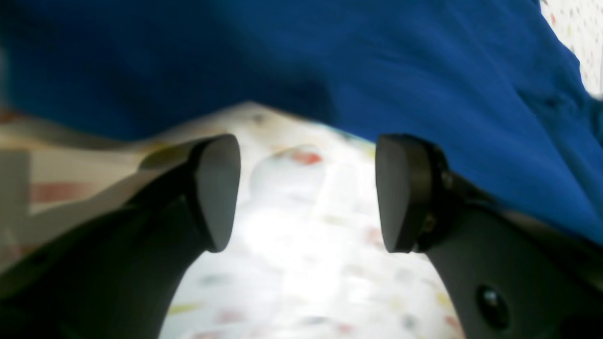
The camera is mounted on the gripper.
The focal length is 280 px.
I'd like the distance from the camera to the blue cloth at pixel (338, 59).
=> About 5.5 in
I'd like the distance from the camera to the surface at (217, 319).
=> About 5.1 in
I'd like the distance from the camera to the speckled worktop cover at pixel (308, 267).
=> About 5.9 in
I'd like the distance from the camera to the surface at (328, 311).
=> About 6.3 in
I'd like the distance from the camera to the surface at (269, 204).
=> About 5.2 in
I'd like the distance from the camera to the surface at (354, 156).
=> About 6.0 in
